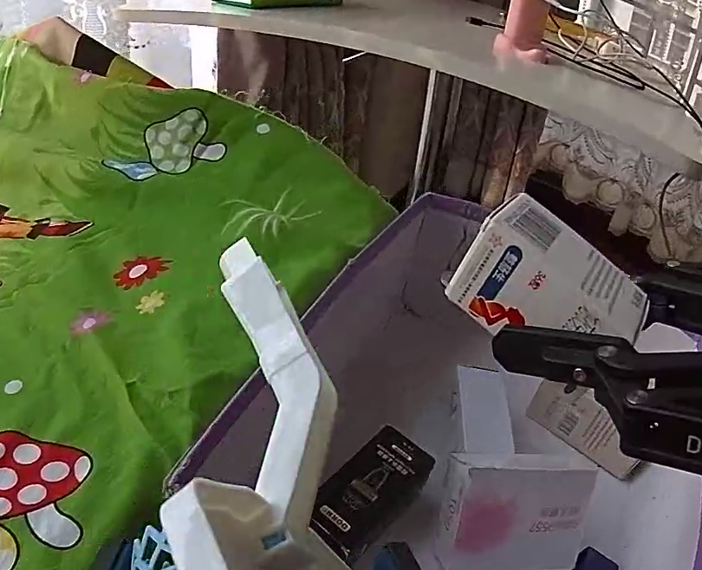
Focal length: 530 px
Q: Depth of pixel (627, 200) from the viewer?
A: roughly 150.8 centimeters
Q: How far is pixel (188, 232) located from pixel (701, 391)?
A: roughly 30.2 centimeters
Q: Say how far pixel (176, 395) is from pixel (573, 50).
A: roughly 68.8 centimeters
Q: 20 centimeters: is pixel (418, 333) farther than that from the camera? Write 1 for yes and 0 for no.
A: 1
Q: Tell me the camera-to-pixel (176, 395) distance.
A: roughly 23.1 centimeters
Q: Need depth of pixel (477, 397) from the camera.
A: roughly 34.8 centimeters
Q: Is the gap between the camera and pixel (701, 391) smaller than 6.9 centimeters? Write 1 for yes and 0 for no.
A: 0
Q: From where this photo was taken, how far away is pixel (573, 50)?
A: roughly 64.6 centimeters
